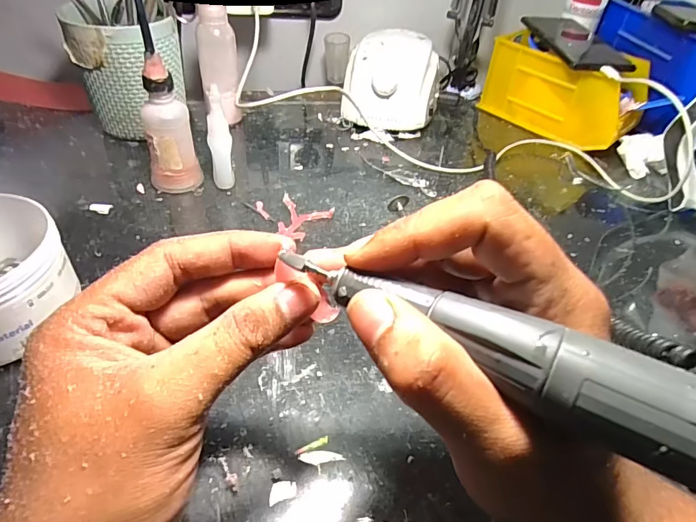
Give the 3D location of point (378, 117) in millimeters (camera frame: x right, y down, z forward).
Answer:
(34, -158, 494)

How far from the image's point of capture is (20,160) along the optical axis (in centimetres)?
41.9

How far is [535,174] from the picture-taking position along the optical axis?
0.475 m

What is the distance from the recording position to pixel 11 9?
20.27 inches

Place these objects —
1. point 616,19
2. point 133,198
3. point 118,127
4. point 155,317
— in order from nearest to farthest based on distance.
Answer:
1. point 155,317
2. point 133,198
3. point 118,127
4. point 616,19

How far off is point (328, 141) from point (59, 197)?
0.256m

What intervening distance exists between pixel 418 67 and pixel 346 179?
164mm

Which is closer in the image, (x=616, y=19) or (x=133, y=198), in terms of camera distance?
(x=133, y=198)

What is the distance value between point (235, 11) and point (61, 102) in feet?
0.726

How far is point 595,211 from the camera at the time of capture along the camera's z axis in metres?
0.432

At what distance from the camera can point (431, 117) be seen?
526 mm

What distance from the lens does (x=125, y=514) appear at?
0.437ft

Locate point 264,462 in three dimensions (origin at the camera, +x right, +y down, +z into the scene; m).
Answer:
(-0.043, 0.105, 0.236)

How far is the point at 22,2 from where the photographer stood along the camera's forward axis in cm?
51.7

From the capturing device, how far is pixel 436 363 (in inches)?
4.62

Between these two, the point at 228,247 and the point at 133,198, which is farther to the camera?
the point at 133,198

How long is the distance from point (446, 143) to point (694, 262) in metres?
0.278

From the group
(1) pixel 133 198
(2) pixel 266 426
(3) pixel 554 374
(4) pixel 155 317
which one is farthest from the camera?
(1) pixel 133 198

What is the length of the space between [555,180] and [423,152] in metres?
0.141

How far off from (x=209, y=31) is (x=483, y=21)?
0.300m

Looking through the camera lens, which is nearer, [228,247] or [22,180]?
[228,247]

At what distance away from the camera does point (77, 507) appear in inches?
5.16

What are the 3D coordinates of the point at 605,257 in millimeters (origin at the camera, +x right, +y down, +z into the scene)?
(224, -4, 384)
